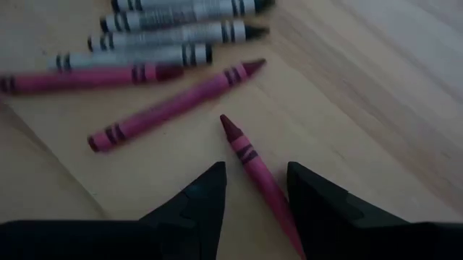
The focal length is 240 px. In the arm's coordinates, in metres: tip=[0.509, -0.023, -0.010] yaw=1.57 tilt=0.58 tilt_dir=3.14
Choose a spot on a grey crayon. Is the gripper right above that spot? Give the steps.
Grey crayon: pixel (185, 55)
Spot straight below the gripper: (256, 170)
Gap right in the image ≈ -0.032 m
Gap up in the image ≈ 0.050 m
Image right, in the arm's axes = (cos(yaw), sin(yaw)) = (cos(1.57), sin(1.57)) = (0.001, 1.000)
Image up, in the arm's axes = (-sin(yaw), cos(yaw)) = (-1.000, 0.001)
Move = gap right × image right + gap up × image up = -0.032 × (0.001, 1.000) + 0.050 × (-1.000, 0.001) = (-0.050, -0.032) m
New position = tip + move = (0.509, -0.023) + (-0.050, -0.032) = (0.459, -0.055) m
Length of the move = √((-0.050)² + (-0.032)²) = 0.059 m
Lined up (within 0.02 m)? 0.059 ≥ 0.02, so no
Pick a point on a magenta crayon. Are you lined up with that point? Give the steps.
Magenta crayon: pixel (148, 118)
Spot straight below the gripper: (256, 170)
Gap right in the image ≈ -0.047 m
Gap up in the image ≈ 0.021 m
Image right, in the arm's axes = (cos(yaw), sin(yaw)) = (cos(1.57), sin(1.57)) = (0.001, 1.000)
Image up, in the arm's axes = (-sin(yaw), cos(yaw)) = (-1.000, 0.001)
Move = gap right × image right + gap up × image up = -0.047 × (0.001, 1.000) + 0.021 × (-1.000, 0.001) = (-0.021, -0.047) m
New position = tip + move = (0.509, -0.023) + (-0.021, -0.047) = (0.488, -0.070) m
Length of the move = √((-0.021)² + (-0.047)²) = 0.051 m
Lined up (within 0.02 m)? 0.051 ≥ 0.02, so no
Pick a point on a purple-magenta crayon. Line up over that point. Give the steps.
Purple-magenta crayon: pixel (95, 78)
Spot straight below the gripper: (256, 170)
Gap right in the image ≈ -0.072 m
Gap up in the image ≈ 0.040 m
Image right, in the arm's axes = (cos(yaw), sin(yaw)) = (cos(1.57), sin(1.57)) = (0.001, 1.000)
Image up, in the arm's axes = (-sin(yaw), cos(yaw)) = (-1.000, 0.001)
Move = gap right × image right + gap up × image up = -0.072 × (0.001, 1.000) + 0.040 × (-1.000, 0.001) = (-0.040, -0.072) m
New position = tip + move = (0.509, -0.023) + (-0.040, -0.072) = (0.469, -0.095) m
Length of the move = √((-0.040)² + (-0.072)²) = 0.082 m
Lined up before the move (within 0.02 m)? 0.082 ≥ 0.02, so no
